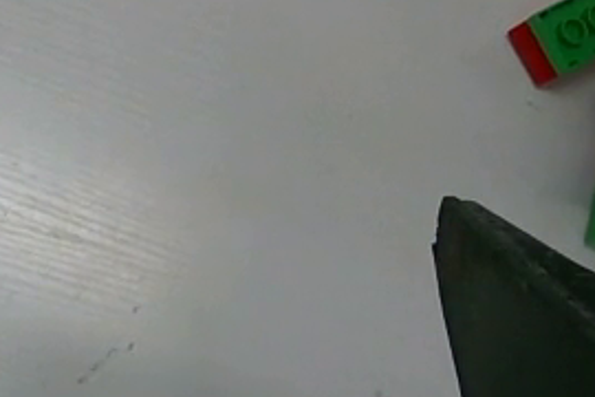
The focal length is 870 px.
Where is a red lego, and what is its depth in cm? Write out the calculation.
Pixel: (523, 40)
Edges: (515, 26), (547, 82)
Span in the image = sqrt((547 - 515)^2 + (82 - 26)^2) = 64 px
True span: about 3.1 cm
Depth = focal length * true span / span in the image = 870 * 3.1 / 64 = 42.1 cm
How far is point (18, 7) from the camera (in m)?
0.40
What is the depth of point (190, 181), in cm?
39.4
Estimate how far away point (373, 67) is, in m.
0.42
